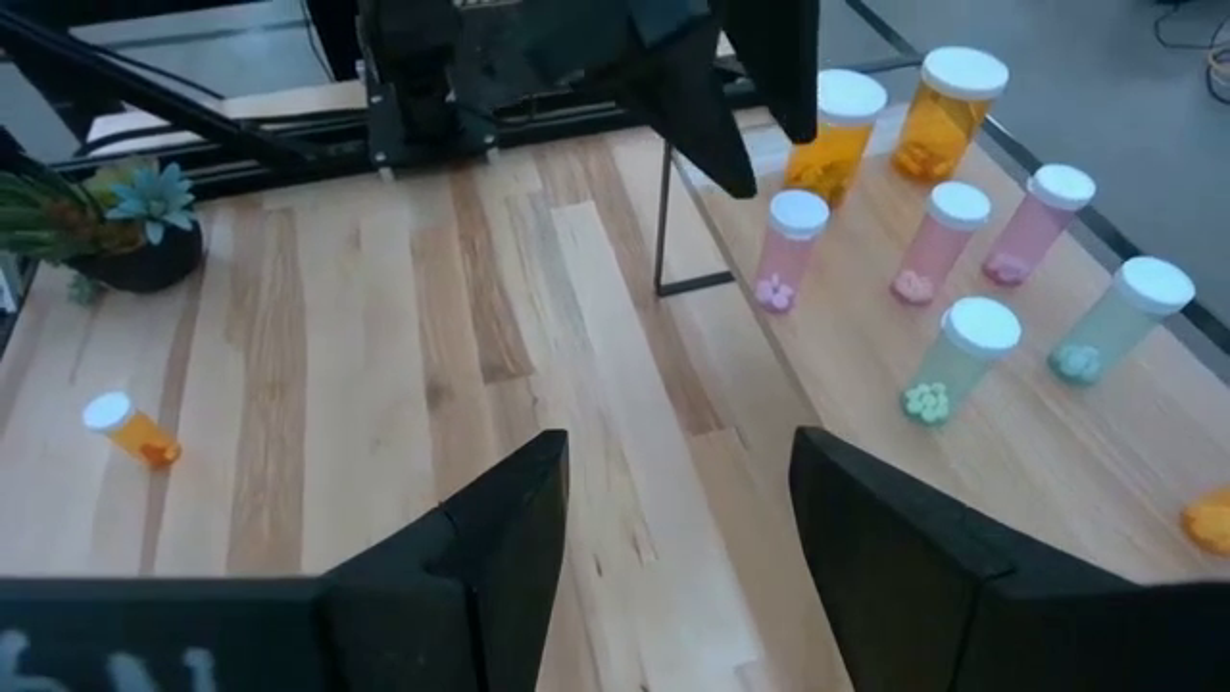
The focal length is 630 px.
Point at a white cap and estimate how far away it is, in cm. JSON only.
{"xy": [963, 70], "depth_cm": 34.4}
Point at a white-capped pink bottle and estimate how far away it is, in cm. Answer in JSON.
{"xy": [958, 208], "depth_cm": 28.1}
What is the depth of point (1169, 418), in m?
0.286
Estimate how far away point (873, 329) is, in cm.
31.8
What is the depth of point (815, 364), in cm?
30.5
